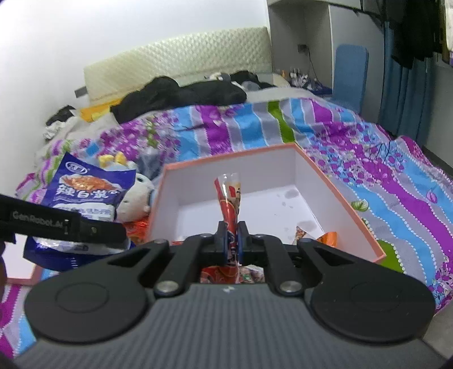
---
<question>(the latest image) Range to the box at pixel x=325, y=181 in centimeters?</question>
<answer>34.3 cm</answer>
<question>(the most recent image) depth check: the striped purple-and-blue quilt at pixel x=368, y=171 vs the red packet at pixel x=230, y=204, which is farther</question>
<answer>The striped purple-and-blue quilt</answer>
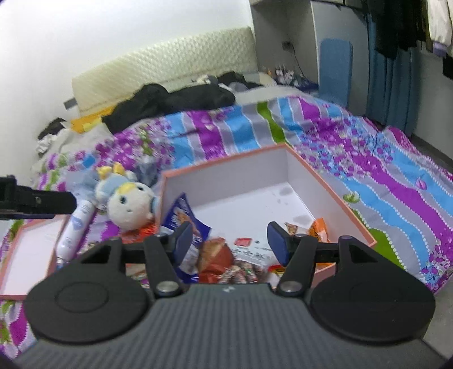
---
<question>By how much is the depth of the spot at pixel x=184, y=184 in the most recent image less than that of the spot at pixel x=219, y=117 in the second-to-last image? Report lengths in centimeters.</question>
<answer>24.5 cm</answer>
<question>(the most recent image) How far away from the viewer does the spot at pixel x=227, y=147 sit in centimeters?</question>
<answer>75.8 cm</answer>
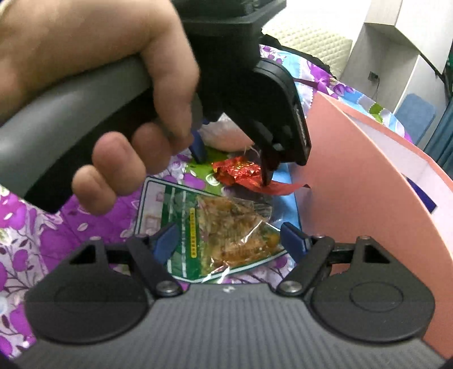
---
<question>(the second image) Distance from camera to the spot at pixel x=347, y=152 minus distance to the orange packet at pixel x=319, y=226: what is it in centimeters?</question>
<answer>22.7 cm</answer>
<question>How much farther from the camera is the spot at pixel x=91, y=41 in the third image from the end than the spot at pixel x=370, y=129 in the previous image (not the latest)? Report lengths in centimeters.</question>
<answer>76.5 cm</answer>
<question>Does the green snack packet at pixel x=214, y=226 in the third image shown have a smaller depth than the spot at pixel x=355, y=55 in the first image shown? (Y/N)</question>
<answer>Y</answer>
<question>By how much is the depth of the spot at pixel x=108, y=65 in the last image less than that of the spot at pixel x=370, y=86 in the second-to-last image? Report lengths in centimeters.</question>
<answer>172.9 cm</answer>
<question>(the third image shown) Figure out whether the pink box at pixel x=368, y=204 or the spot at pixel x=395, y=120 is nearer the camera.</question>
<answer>The pink box at pixel x=368, y=204</answer>
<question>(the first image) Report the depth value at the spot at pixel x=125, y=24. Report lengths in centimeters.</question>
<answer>142.9 cm</answer>
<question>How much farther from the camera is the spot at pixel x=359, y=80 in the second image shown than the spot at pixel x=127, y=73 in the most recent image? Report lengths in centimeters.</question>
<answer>167.9 cm</answer>
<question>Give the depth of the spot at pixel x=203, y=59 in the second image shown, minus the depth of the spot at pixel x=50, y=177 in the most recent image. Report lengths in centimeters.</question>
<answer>167.4 cm</answer>
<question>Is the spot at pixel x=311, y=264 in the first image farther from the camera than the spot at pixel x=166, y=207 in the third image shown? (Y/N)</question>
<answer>N</answer>
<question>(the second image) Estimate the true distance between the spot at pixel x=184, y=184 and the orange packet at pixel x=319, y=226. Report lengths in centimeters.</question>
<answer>32.2 cm</answer>
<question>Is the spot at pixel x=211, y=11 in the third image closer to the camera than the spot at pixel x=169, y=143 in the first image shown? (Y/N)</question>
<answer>Y</answer>
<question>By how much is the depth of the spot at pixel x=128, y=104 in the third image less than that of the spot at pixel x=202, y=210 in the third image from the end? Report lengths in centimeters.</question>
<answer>42.5 cm</answer>
